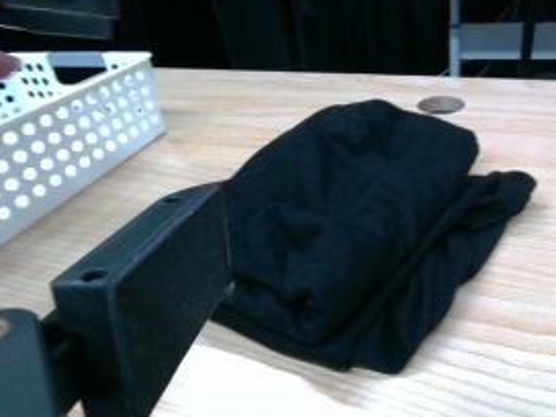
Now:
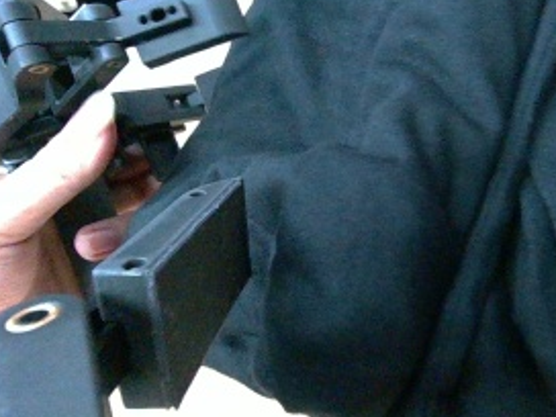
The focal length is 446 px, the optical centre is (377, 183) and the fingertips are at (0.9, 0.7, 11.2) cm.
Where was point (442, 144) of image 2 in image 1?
[393, 241]
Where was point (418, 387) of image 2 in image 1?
[346, 330]
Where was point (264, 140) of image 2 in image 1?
[285, 199]
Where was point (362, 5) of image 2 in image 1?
[359, 167]
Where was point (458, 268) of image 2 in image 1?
[379, 291]
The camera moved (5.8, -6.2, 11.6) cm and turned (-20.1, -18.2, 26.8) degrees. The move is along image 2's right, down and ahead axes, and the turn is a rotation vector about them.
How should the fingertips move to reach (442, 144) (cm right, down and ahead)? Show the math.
Match in image 1: (393, 241)
Lens distortion: small
Corrected for the turn = (393, 241) rotated by (20.1, 18.2, -26.8) degrees = (528, 35)
Shift in y = 35 - 144 = -109 px
Pixels from centre = 35 - 183 = -148 px
Depth = (focal length × move down - pixels from centre × move ahead) / shift = (446 × (-6.2) - (-148) × 11.6) / (-109) = (-2765.2 - (-1716.8)) / (-109) = -1048.4 / (-109) = 9.6 cm
Right of the camera = (x - centre x) × depth / focal length = (442 - 377) × 9.6 / 446 = 1.4 cm
Down from the camera = (y - centre y) × depth / focal length = (144 - 183) × 9.6 / 446 = -0.8 cm
From the fingertips = (right, down, depth) - fingertips = (1.4, -0.8, 9.6) - (0.9, 0.7, 11.2) = (0.5, -1.5, -1.6) cm
Would the fingertips close on that exact spot? no
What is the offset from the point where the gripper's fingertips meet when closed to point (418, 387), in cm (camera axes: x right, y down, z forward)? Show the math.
Match in image 1: (346, 330)
Lens distortion: small
Corrected for the turn = (346, 330) rotated by (20.1, 18.2, -26.8) degrees = (518, 141)
Shift in y = 141 - 387 = -246 px
Pixels from centre = 141 - 183 = -42 px
Depth = (focal length × move down - pixels from centre × move ahead) / shift = (446 × (-6.2) - (-42) × 11.6) / (-246) = (-2765.2 - (-487.2)) / (-246) = -2278 / (-246) = 9.3 cm
Right of the camera = (x - centre x) × depth / focal length = (418 - 377) × 9.3 / 446 = 0.9 cm
Down from the camera = (y - centre y) × depth / focal length = (387 - 183) × 9.3 / 446 = 4.3 cm
From the fingertips = (right, down, depth) - fingertips = (0.9, 4.3, 9.3) - (0.9, 0.7, 11.2) = (0.0, 3.6, -1.9) cm
Would the fingertips close on that exact spot? no
